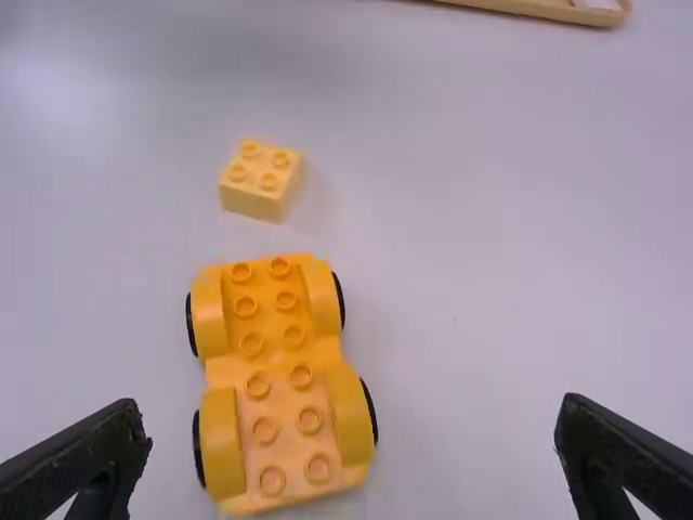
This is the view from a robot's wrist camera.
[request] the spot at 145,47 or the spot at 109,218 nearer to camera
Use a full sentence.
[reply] In this photo, of the spot at 145,47 and the spot at 109,218, the one closer to the camera is the spot at 109,218.
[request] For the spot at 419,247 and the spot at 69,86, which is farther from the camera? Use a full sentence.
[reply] Checking the spot at 419,247 against the spot at 69,86, the farther from the camera turns out to be the spot at 69,86.
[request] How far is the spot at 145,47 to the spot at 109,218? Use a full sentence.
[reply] distance from the spot at 145,47 to the spot at 109,218 is roughly 154 mm
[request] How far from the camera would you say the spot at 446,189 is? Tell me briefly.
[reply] The depth at the spot at 446,189 is 249 mm.
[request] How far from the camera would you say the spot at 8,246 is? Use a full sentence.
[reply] From the viewpoint of this photo, the spot at 8,246 is 197 mm away.
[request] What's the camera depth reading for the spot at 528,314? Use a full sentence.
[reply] From the lens, the spot at 528,314 is about 208 mm away.
